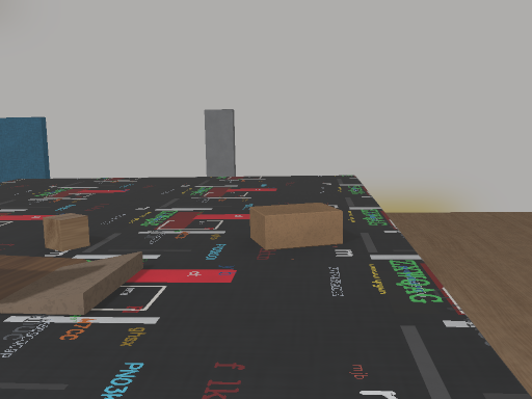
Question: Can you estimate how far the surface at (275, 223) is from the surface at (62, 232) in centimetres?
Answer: 20.3 cm

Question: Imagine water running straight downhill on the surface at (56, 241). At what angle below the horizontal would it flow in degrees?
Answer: 90 degrees

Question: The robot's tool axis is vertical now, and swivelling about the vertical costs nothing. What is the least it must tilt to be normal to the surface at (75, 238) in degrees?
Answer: 90 degrees

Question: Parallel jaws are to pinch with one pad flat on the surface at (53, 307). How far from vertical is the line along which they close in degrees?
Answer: 90 degrees

